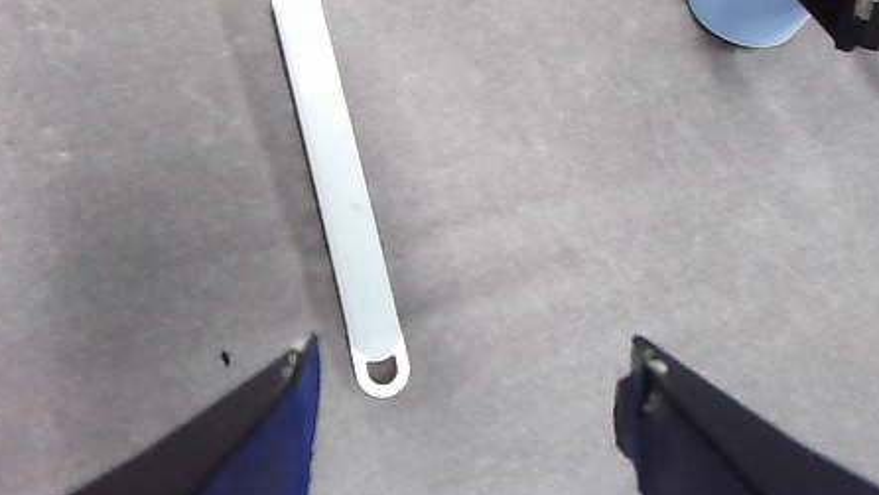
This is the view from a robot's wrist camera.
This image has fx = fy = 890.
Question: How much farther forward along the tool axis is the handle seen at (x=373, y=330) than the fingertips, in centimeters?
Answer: 16.6 centimeters

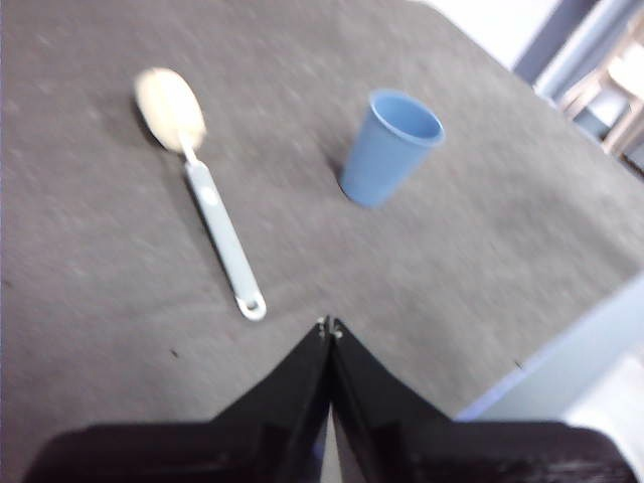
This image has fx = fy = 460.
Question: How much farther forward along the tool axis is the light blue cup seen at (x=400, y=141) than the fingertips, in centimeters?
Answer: 33.9 centimeters

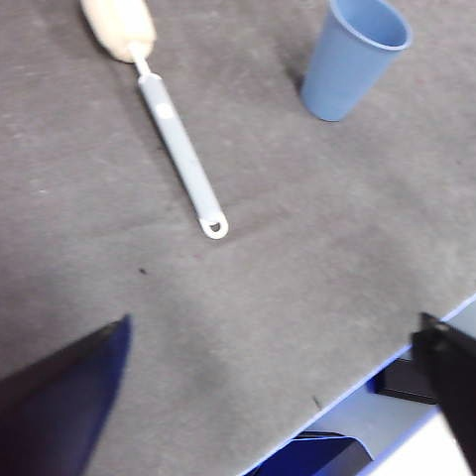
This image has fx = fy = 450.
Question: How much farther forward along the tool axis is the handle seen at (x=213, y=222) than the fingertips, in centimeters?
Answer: 23.1 centimeters

